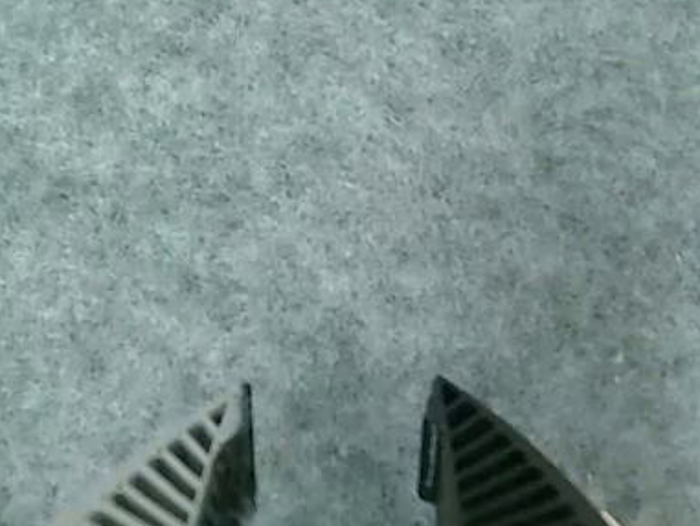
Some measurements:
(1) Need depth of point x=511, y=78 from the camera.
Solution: 18.5 centimetres
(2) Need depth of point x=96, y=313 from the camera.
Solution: 15.9 centimetres
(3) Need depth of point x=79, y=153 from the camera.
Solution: 16.7 centimetres
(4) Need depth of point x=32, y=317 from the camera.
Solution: 15.8 centimetres
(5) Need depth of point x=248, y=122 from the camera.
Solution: 17.4 centimetres
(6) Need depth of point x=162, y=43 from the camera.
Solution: 17.6 centimetres
